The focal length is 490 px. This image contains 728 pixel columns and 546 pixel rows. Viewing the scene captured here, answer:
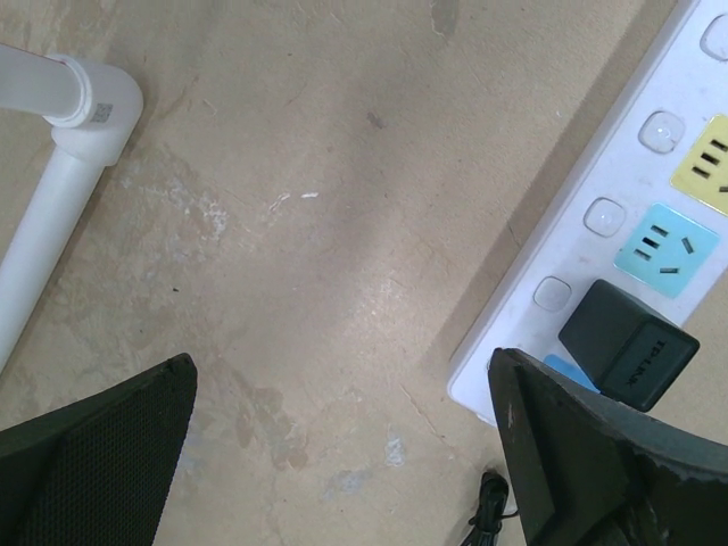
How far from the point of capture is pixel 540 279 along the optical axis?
22.8 cm

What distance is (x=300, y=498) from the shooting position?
31.5 centimetres

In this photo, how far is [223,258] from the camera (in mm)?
289

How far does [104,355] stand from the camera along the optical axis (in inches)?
12.57

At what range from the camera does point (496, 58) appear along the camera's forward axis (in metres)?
0.24

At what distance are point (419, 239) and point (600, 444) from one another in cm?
19.2

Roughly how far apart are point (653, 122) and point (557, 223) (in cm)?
5.7

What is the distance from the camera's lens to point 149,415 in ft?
0.38

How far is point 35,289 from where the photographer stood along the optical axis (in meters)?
0.30

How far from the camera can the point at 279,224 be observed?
0.28 metres

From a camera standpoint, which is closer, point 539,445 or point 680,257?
point 539,445

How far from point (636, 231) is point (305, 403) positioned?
0.671ft

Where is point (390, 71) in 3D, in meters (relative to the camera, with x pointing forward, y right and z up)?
(0.250, 0.014, 0.103)

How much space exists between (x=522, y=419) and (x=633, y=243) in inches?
5.57

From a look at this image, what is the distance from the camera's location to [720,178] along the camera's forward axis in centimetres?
20.5

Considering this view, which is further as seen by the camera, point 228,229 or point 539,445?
point 228,229

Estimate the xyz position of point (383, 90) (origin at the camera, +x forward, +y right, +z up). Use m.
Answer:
(0.252, 0.010, 0.094)

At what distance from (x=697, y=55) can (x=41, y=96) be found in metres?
0.28

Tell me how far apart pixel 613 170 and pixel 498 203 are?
0.06 meters

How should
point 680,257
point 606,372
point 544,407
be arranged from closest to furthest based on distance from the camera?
point 544,407 → point 606,372 → point 680,257

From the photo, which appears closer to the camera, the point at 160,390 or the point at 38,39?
the point at 160,390

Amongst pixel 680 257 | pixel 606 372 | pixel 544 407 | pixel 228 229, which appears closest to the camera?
pixel 544 407

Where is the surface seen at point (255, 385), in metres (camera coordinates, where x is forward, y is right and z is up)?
(0.304, -0.067, -0.069)
